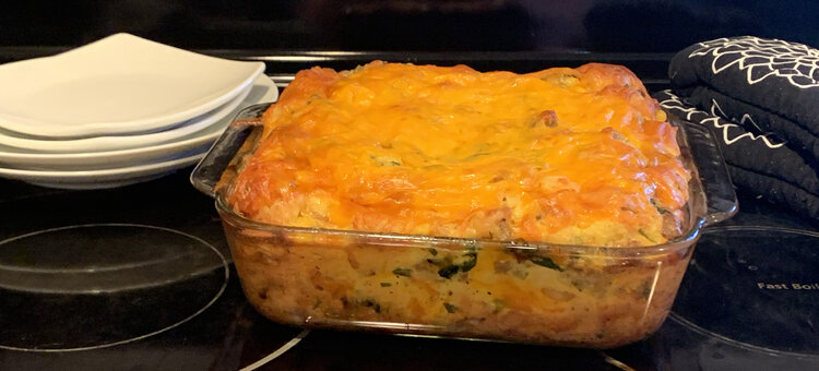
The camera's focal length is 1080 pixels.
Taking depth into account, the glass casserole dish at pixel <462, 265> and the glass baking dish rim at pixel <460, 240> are 0.015 m apart.
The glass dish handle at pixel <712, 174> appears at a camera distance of 0.544 m.
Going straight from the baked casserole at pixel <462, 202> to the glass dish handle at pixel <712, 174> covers 0.142 m.
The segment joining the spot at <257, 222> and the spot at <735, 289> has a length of 0.253 m.
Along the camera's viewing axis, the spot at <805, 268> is 0.582 m out.
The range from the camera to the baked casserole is 0.487 m.
